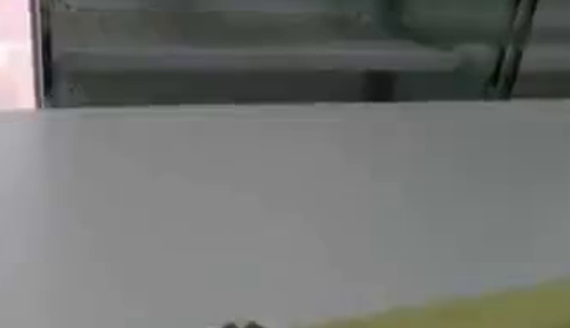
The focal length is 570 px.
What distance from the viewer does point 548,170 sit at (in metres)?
0.535

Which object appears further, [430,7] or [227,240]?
[430,7]

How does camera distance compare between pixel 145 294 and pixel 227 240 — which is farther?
pixel 227 240

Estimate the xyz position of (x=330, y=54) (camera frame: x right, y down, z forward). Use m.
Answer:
(0.090, -0.226, 1.224)

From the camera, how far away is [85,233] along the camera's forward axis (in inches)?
12.98

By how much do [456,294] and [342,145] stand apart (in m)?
0.227

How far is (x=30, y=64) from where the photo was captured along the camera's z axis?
1493 millimetres

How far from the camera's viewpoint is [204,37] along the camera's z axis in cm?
121.8

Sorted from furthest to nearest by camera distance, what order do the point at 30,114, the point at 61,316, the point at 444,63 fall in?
the point at 444,63, the point at 30,114, the point at 61,316

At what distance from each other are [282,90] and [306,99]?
7.9 cm

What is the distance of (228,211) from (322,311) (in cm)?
11.3

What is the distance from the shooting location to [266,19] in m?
1.457

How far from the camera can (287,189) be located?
426mm

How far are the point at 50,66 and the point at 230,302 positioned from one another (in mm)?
760

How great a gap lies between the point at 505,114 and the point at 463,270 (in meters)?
0.390

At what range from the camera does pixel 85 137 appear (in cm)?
47.1

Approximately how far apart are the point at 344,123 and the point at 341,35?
853 mm

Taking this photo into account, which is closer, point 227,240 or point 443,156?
point 227,240

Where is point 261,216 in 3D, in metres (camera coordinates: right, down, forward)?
(-0.016, 0.035, 0.379)

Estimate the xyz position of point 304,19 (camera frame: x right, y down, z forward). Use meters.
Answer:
(0.045, -0.370, 1.515)

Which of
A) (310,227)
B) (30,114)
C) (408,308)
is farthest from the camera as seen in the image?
(30,114)

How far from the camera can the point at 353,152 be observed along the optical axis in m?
0.518

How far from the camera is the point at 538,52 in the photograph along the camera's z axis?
156.2 cm
